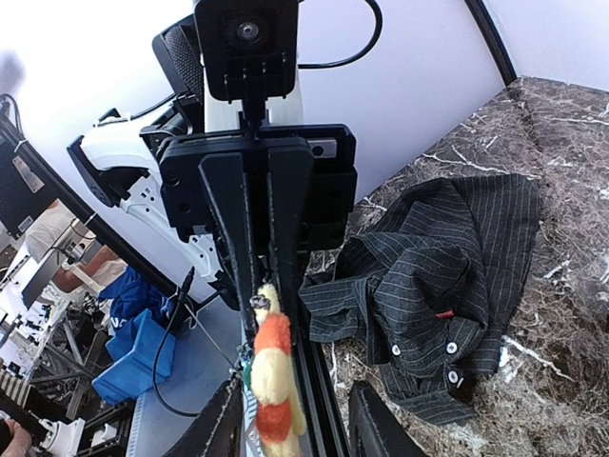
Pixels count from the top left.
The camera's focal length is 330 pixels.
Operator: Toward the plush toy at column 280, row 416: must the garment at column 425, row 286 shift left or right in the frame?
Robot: left
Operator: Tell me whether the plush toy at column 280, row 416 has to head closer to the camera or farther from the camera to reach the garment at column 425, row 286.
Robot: farther
